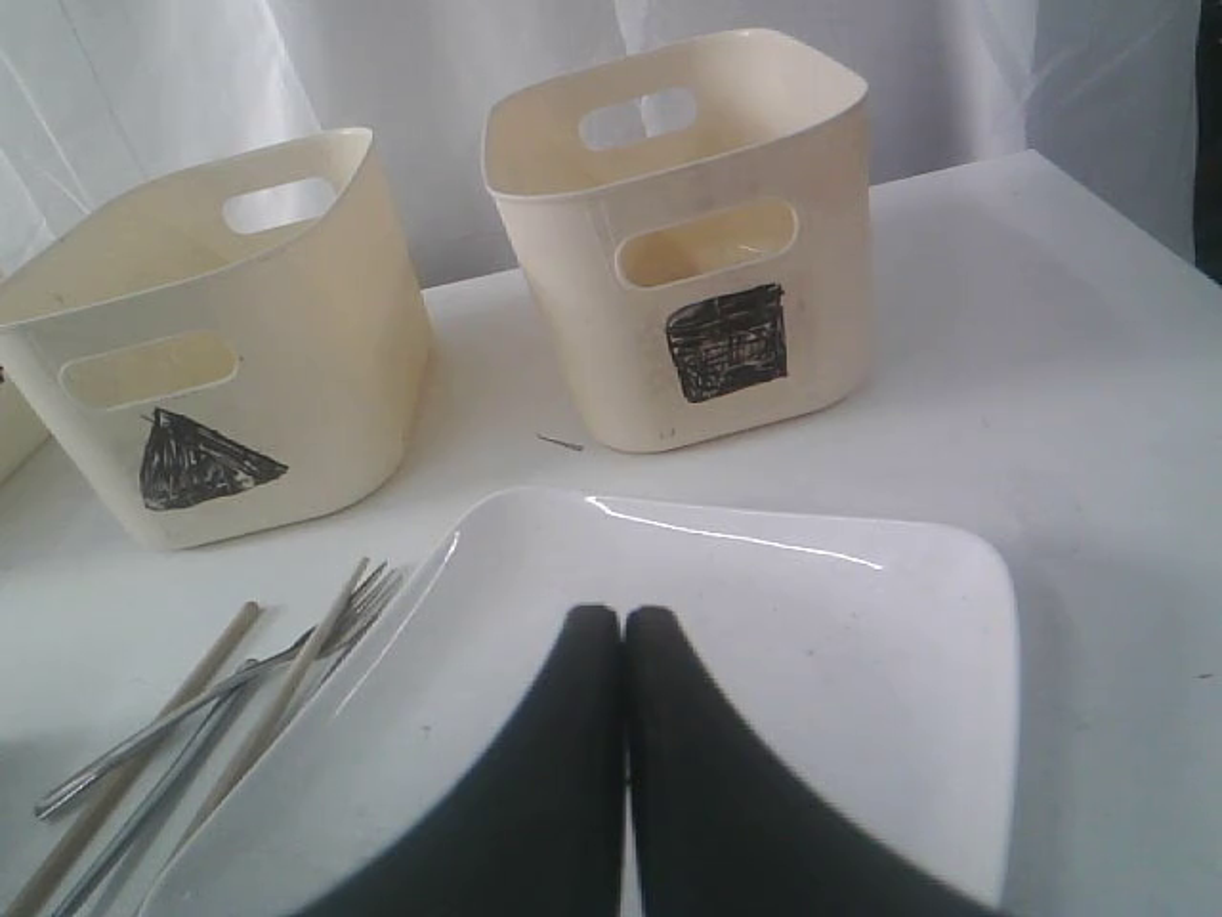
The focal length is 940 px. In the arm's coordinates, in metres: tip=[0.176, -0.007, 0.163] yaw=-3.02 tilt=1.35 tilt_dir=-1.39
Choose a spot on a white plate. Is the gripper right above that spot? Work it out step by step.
White plate: at (860, 648)
Going straight down, the gripper lands: below the image
Gap right in the image ~ 0.048 m
Gap up in the image ~ 0.126 m
Image right, in the arm's axes = (cos(yaw), sin(yaw)) = (cos(-3.02), sin(-3.02)) = (-0.993, -0.121)
Image up, in the arm's axes = (-sin(yaw), cos(yaw)) = (0.121, -0.993)
Move = gap right * image right + gap up * image up = 0.048 * (-0.993, -0.121) + 0.126 * (0.121, -0.993) = (-0.032, -0.131) m
New position = tip + move = (0.176, -0.007) + (-0.032, -0.131) = (0.144, -0.138) m
Distance to move = sqrt((-0.032)**2 + (-0.131)**2) = 0.135 m
Lined up (within 0.02 m)? 0.135 >= 0.02, so no
